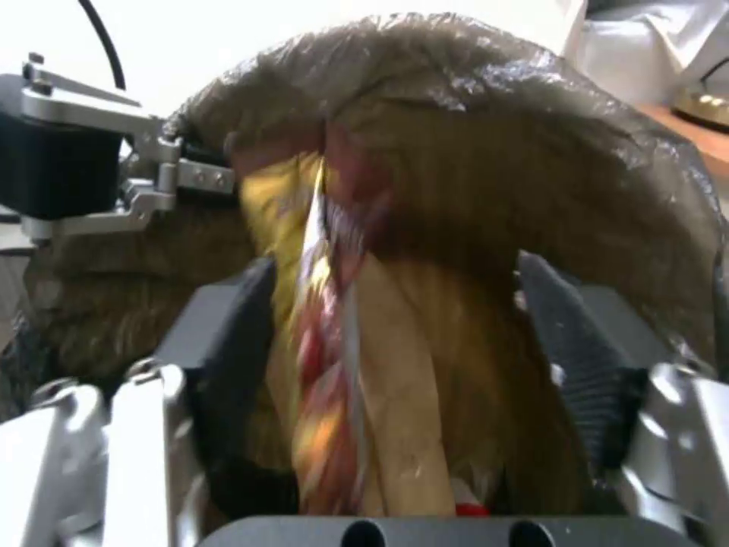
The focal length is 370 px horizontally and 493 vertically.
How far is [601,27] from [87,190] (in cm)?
68.3

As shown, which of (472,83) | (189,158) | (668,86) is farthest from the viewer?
(668,86)

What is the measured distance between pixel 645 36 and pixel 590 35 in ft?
0.267

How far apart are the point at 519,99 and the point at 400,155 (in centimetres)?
7.1

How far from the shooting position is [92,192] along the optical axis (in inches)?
6.36

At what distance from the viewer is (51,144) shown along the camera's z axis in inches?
5.69

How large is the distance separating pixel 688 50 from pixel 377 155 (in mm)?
632

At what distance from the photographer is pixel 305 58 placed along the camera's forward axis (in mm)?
171

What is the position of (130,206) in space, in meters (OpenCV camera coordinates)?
(-0.111, -0.023, 0.174)

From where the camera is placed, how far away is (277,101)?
18.4 centimetres

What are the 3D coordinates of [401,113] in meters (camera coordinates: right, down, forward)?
(0.018, -0.059, 0.184)

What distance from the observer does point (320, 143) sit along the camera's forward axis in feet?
0.635

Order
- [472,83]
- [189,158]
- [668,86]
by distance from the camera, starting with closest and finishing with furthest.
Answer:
[472,83] → [189,158] → [668,86]

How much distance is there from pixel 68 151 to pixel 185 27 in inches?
22.72

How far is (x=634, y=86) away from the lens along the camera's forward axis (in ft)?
1.921

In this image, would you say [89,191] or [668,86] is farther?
[668,86]

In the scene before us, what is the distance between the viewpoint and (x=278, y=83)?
0.585 ft

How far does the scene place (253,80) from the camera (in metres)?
0.177

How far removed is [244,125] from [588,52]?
59.7 cm

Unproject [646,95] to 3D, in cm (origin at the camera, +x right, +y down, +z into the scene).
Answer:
(45.1, -21.1, 58.7)

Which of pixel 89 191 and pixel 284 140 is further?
pixel 284 140

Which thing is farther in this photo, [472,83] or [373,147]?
[373,147]

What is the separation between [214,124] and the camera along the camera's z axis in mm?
190
